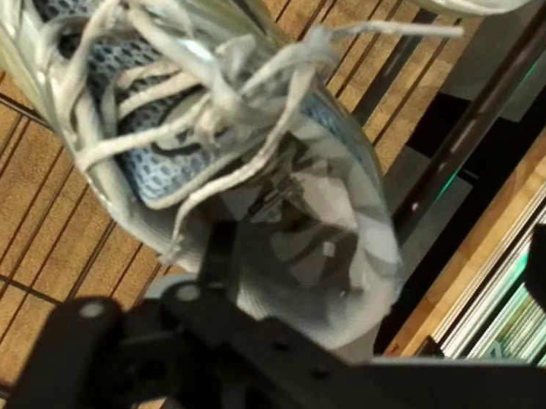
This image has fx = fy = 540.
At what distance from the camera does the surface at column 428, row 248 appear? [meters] Estimated at 0.668 m.
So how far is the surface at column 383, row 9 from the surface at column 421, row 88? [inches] About 3.6 in apart.
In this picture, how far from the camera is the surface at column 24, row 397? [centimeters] Maybe 8.6 cm.
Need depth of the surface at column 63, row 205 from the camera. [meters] Approximately 0.567 m.
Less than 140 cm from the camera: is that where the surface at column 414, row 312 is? Yes
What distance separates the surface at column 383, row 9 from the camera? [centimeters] Depth: 52.5 cm.
